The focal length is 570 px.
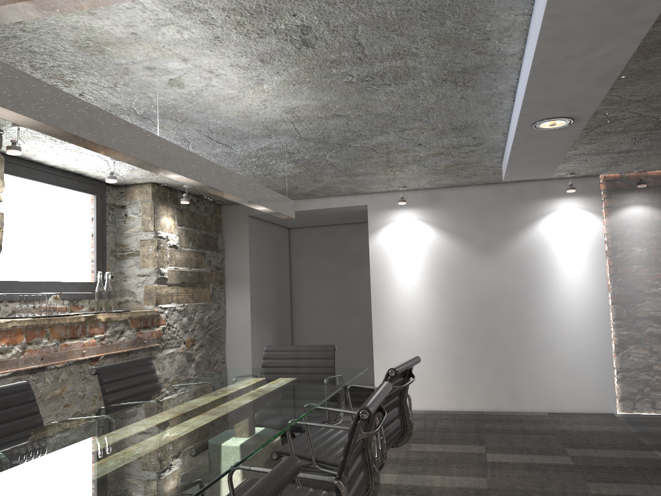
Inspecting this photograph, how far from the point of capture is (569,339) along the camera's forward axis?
5233 millimetres

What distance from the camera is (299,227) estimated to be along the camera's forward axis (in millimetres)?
7339

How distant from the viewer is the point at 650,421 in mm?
4088

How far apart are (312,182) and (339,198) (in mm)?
778

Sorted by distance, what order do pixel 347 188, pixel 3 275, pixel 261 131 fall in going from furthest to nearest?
1. pixel 347 188
2. pixel 3 275
3. pixel 261 131

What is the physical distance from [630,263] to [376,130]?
7.70 ft

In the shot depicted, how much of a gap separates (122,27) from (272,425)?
60.1 inches

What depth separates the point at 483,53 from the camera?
2433mm

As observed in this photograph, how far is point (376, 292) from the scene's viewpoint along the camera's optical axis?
570cm

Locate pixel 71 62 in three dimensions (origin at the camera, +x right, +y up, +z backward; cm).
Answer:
(-108, 77, -238)

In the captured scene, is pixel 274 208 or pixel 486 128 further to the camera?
pixel 486 128

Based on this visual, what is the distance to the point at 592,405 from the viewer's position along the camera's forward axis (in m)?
5.15

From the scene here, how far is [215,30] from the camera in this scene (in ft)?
7.01

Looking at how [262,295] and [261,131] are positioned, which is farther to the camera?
[262,295]

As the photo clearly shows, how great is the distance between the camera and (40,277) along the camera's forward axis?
406cm

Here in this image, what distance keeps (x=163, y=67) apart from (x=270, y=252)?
431cm

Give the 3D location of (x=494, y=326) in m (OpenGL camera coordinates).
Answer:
(1.54, -0.74, -5.40)

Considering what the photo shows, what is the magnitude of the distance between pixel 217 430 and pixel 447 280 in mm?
3922

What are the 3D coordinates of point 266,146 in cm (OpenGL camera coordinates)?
(-43, 68, -384)

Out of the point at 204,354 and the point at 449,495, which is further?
the point at 204,354

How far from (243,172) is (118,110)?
65.9 inches

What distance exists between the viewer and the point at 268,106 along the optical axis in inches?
119

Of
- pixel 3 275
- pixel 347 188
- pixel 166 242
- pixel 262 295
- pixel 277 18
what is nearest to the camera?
pixel 277 18
